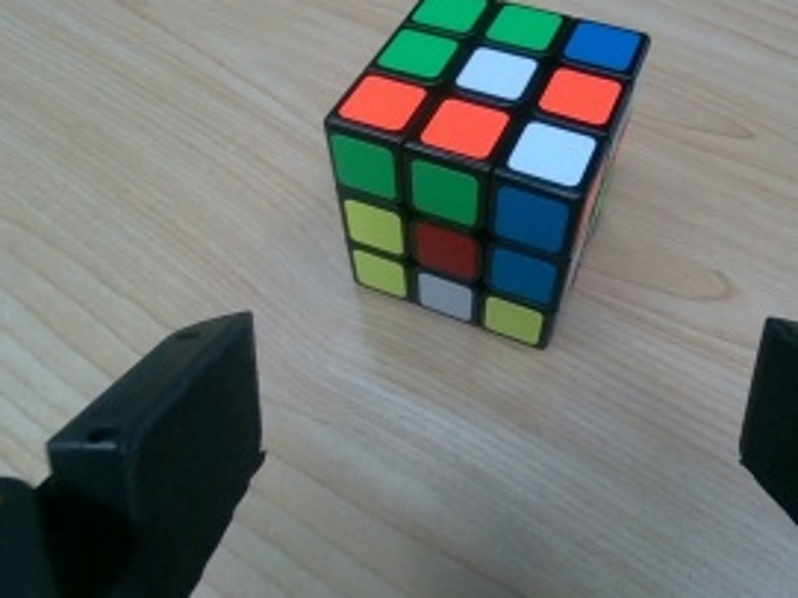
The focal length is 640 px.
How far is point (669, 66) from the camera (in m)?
0.23
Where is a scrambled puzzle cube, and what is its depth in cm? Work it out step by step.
Pixel: (481, 163)
Edges: (332, 108), (599, 194)
Size in pixels = sqrt((599 - 332)**2 + (194 - 108)**2) = 281 px
Real size ~ 5.6 cm
Depth = focal length * real size / size in pixels = 640 * 5.6 / 281 = 12.8 cm
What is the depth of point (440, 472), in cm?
14.8
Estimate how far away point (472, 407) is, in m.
0.16
